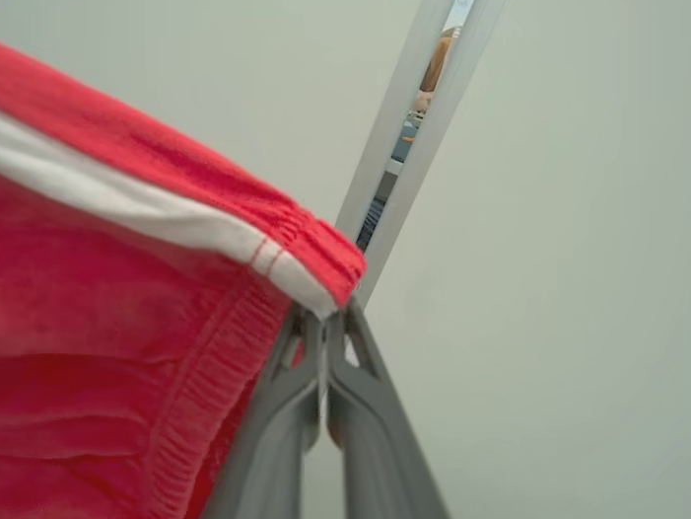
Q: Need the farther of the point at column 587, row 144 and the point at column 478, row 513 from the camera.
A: I think the point at column 478, row 513.
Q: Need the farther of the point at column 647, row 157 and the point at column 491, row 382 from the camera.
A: I think the point at column 491, row 382.
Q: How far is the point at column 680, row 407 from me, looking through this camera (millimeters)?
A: About 487 millimeters.
